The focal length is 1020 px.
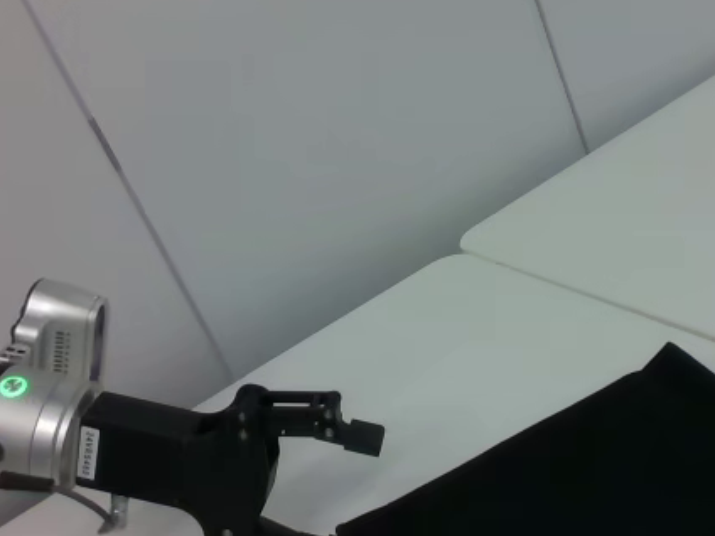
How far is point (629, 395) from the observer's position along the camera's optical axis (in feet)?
1.91

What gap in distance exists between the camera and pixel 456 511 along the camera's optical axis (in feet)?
1.83

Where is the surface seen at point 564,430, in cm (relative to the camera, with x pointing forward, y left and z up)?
(57.8, -11.8, -9.3)

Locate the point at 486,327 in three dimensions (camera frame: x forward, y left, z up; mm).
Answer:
(729, -93, -43)

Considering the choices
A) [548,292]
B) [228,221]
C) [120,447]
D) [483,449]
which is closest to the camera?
[120,447]

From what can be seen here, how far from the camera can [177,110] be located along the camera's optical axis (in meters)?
0.82

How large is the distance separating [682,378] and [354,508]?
20.4 centimetres

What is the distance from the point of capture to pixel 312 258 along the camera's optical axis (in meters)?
0.90

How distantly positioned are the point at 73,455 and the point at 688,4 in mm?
721

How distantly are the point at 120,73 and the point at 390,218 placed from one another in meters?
0.26

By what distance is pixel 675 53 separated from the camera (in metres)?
0.97

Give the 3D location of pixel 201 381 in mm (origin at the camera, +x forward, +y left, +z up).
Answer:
(884, 132, -97)

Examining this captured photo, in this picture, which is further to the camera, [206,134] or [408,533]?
[206,134]

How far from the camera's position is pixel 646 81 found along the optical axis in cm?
97.0

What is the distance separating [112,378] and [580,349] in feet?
1.31

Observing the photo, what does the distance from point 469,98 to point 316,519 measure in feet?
1.44

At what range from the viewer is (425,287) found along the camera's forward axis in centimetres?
83.2

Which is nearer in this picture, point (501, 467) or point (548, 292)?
point (501, 467)

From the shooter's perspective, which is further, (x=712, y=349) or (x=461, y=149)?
(x=461, y=149)

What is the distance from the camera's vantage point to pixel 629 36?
3.113 ft

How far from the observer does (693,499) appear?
48.9cm

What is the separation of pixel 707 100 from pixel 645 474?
51.7 cm

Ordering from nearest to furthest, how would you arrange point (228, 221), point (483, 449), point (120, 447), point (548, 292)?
1. point (120, 447)
2. point (483, 449)
3. point (548, 292)
4. point (228, 221)
